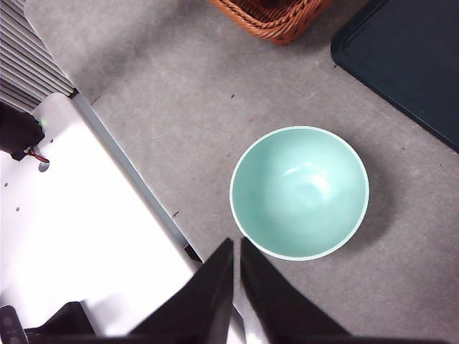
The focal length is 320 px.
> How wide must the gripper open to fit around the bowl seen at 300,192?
I'd estimate 11.5 centimeters.
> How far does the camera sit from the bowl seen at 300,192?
Close to 32.8 centimeters.
